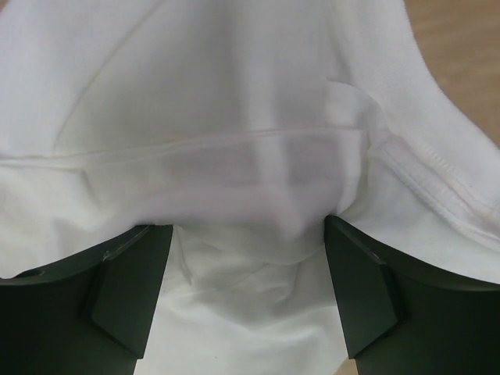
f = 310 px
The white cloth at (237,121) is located 4.9 centimeters from the end effector's fingertips.
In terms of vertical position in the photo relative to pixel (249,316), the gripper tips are further up.
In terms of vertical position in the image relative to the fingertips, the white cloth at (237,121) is further up.
